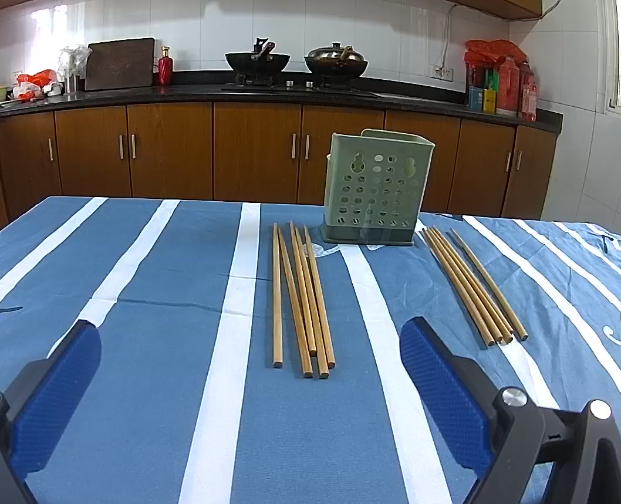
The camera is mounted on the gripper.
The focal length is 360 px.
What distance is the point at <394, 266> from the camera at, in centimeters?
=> About 41.7 cm
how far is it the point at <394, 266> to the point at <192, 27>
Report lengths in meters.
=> About 1.827 m
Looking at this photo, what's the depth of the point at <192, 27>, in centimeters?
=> About 158.6 cm
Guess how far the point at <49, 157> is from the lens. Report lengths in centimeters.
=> About 126.5 cm
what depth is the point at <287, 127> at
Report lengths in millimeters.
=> About 1411 mm
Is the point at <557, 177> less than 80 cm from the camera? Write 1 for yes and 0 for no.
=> 0
